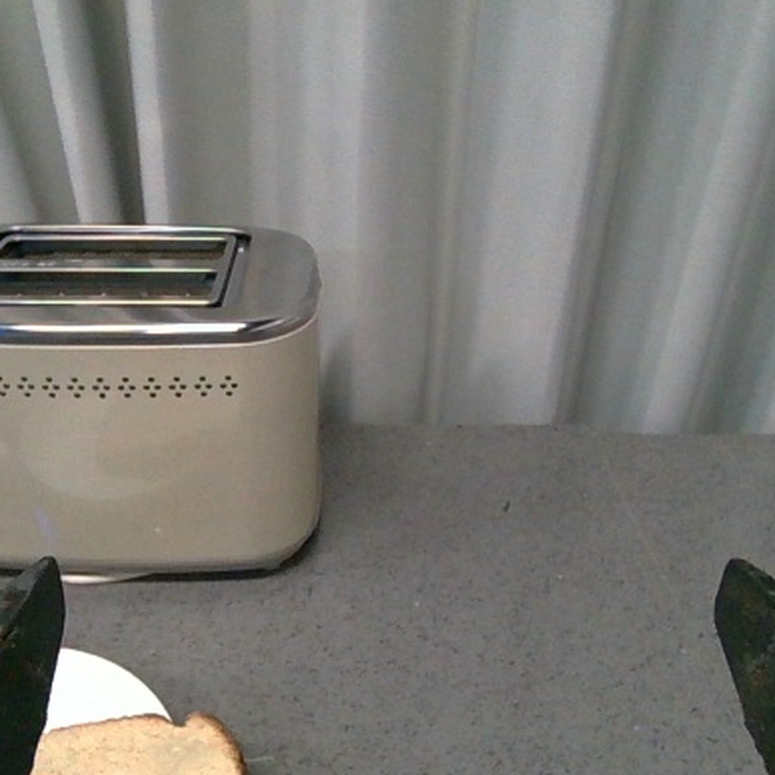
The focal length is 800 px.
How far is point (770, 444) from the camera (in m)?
0.634
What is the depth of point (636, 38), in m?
0.530
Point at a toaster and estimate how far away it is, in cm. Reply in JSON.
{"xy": [100, 386], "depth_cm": 41.6}
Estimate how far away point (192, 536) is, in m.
0.472
